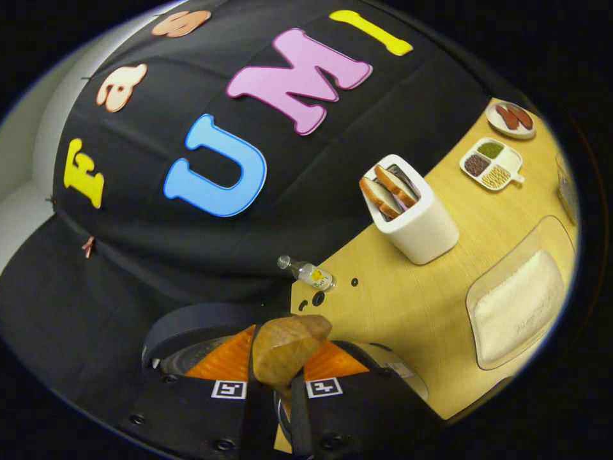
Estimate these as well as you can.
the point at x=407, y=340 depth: 31.3 centimeters.
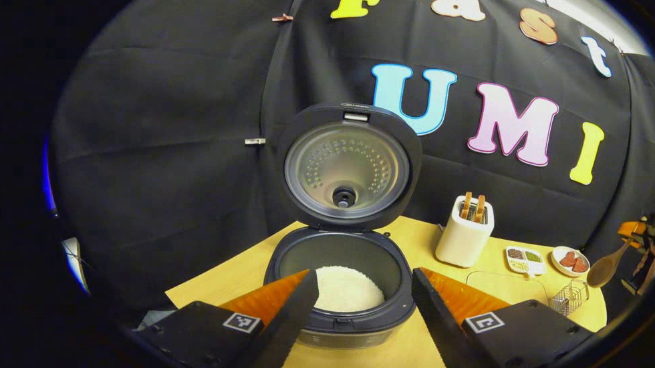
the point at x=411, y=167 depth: 31.6 centimeters.
